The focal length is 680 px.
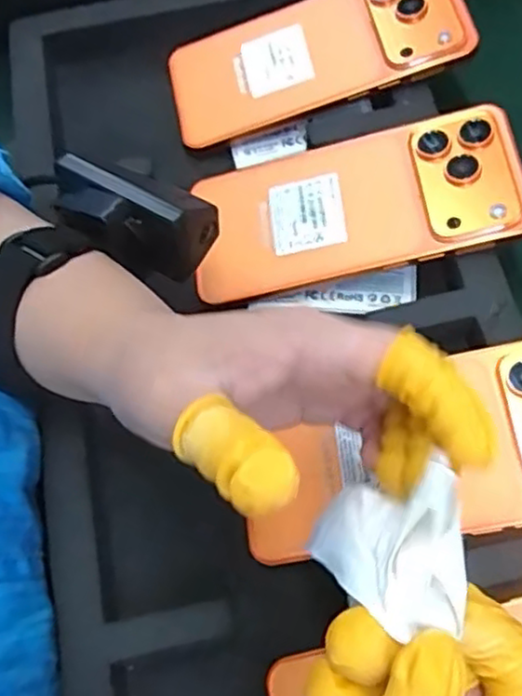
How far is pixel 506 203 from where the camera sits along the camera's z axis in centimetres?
31.6

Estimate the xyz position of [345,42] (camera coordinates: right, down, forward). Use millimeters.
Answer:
(48, -165, 383)

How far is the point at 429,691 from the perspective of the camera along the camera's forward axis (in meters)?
0.147

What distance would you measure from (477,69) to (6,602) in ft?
1.252

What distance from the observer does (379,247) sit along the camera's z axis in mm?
325

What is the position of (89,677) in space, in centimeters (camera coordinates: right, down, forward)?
(-6.4, 12.6, 25.0)

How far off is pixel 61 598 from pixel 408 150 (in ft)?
0.852

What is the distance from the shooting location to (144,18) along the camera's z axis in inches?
16.40

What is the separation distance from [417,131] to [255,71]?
108 mm

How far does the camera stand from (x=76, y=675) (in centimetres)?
25.0

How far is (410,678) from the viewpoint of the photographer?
0.151 m

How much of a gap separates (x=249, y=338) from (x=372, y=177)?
0.169 m

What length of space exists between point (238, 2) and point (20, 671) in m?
0.370

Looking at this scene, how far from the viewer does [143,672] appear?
27.1 cm

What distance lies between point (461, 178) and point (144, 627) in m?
0.247

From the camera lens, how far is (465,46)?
35.9cm

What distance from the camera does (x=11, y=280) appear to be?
26.1 cm

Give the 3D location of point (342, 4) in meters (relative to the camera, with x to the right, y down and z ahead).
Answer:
(0.047, -0.190, 0.394)
